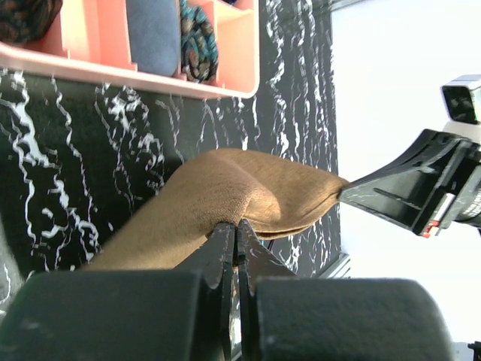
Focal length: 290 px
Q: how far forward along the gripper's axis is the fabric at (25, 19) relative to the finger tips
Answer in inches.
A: About 6.8 inches along the axis.
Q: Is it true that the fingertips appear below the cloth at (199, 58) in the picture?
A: Yes.
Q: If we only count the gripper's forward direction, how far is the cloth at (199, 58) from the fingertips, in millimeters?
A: Roughly 259 millimeters.
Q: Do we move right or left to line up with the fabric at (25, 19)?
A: Going by the photo, left.
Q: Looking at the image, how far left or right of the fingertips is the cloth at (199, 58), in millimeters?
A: Should be 50 millimeters left.
